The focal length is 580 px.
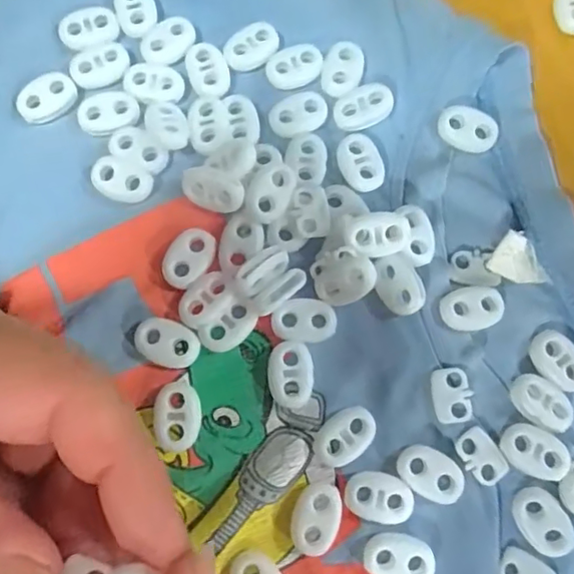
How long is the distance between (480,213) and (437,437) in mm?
82

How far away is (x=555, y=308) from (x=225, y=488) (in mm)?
131

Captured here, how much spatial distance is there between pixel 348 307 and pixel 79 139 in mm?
117

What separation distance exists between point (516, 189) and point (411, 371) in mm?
79

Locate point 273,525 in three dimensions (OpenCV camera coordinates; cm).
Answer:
(-0.4, 7.8, 18.9)

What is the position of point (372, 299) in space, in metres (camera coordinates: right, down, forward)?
(0.030, 0.004, 0.203)

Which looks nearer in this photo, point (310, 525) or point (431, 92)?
point (310, 525)

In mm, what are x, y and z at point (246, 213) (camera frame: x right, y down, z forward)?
(-14, -26, 203)

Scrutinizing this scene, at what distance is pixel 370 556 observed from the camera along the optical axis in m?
0.184

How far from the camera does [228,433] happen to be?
195 millimetres

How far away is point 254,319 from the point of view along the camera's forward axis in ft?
0.643

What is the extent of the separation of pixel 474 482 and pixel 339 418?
4.9cm

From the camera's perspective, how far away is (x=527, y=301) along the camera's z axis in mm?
206

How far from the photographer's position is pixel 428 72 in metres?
0.220

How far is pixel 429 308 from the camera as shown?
20.3cm

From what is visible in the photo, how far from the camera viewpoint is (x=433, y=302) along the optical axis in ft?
0.666

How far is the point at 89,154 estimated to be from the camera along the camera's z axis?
214mm

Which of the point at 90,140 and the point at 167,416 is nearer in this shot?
the point at 167,416

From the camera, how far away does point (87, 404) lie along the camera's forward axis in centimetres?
11.5

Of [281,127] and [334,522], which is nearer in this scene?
[334,522]

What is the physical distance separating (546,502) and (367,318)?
0.270 feet
